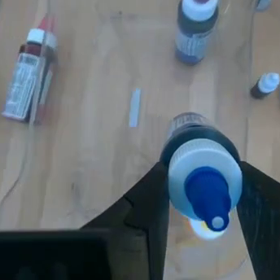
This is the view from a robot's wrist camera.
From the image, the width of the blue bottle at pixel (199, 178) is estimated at 1.5 in.
